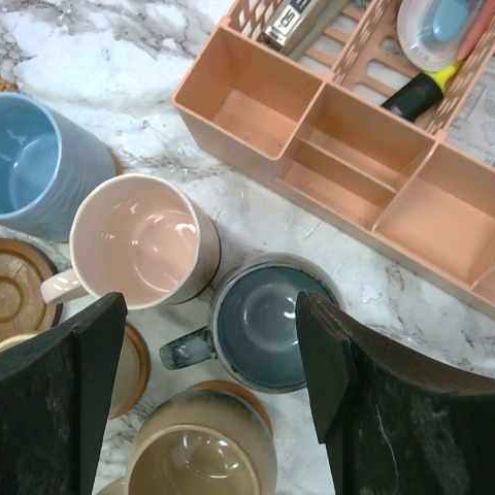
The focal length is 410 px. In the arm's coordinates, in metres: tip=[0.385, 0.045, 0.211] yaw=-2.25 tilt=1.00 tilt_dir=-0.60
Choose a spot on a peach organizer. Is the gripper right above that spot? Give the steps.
Peach organizer: pixel (249, 88)
Where the gripper would land: (236, 298)
Error right in the picture ≈ 0.008 m
Error up in the picture ≈ 0.173 m
Picture right, in the arm's axes = (cos(yaw), sin(yaw)) = (cos(-2.25), sin(-2.25)) = (-0.628, -0.778)
Picture up, in the arm's axes = (-sin(yaw), cos(yaw)) = (0.778, -0.628)
Move = error right · picture right + error up · picture up = 0.008 · (-0.628, -0.778) + 0.173 · (0.778, -0.628) = (0.130, -0.115) m
Goal = tip + move = (0.385, 0.045) + (0.130, -0.115) = (0.515, -0.070) m
Distance to move = √(0.130² + (-0.115)²) = 0.174 m
Lined up (within 0.02 m)? 0.174 ≥ 0.02, so no
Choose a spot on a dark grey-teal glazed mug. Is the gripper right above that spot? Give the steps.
Dark grey-teal glazed mug: pixel (249, 332)
Where the gripper would land: (236, 298)
Error right in the picture ≈ 0.006 m
Error up in the picture ≈ -0.028 m
Picture right, in the arm's axes = (cos(yaw), sin(yaw)) = (cos(-2.25), sin(-2.25)) = (-0.628, -0.778)
Picture up, in the arm's axes = (-sin(yaw), cos(yaw)) = (0.778, -0.628)
Move = error right · picture right + error up · picture up = 0.006 · (-0.628, -0.778) + (-0.028) · (0.778, -0.628) = (-0.026, 0.013) m
Goal = tip + move = (0.385, 0.045) + (-0.026, 0.013) = (0.359, 0.058) m
Distance to move = √((-0.026)² + 0.013²) = 0.029 m
Lined up (within 0.02 m)? 0.029 ≥ 0.02, so no
